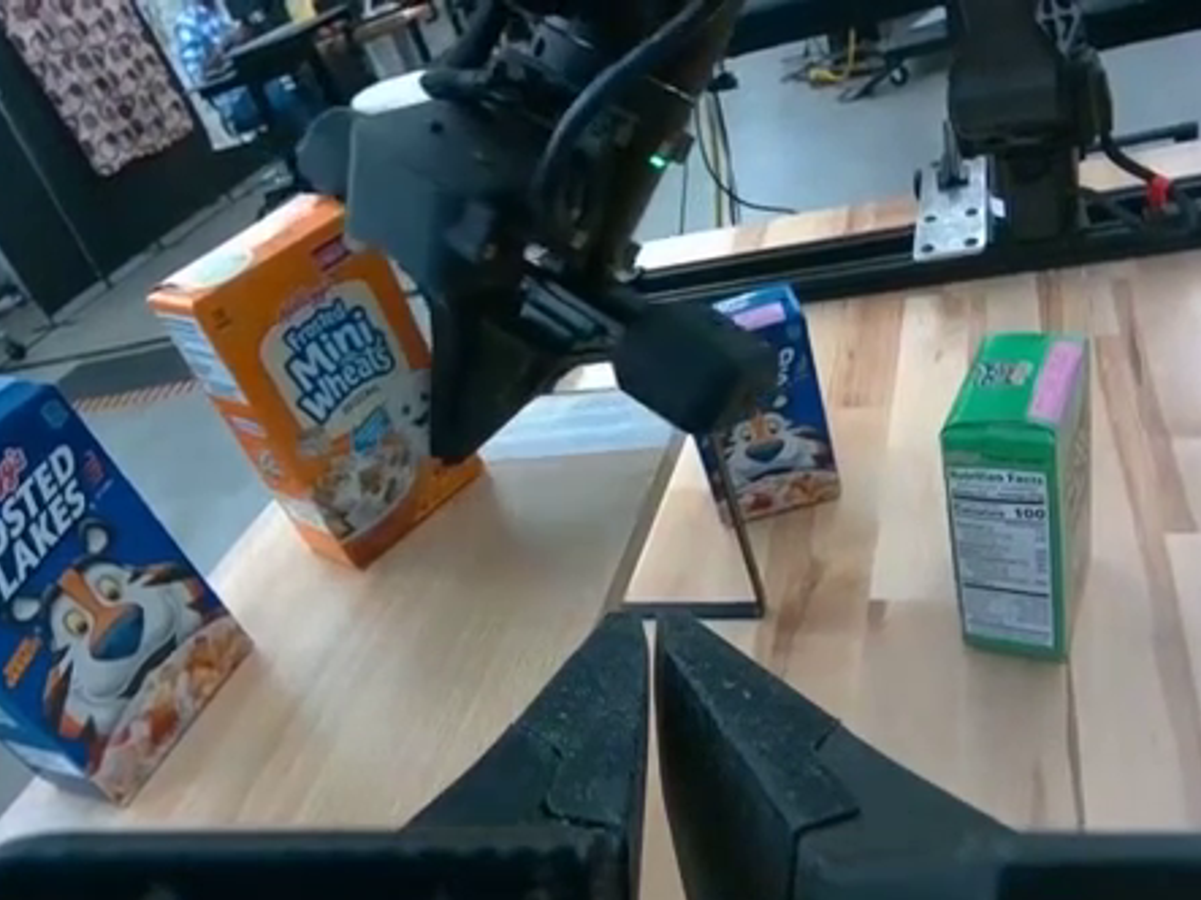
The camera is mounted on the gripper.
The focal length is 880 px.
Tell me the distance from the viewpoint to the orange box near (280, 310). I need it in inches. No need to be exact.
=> 12 inches
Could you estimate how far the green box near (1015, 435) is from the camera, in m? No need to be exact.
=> 0.32 metres
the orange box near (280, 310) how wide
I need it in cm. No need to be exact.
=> 8 centimetres
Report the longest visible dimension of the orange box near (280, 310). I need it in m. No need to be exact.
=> 0.13 metres
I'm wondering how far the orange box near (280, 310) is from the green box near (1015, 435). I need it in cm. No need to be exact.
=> 27 centimetres
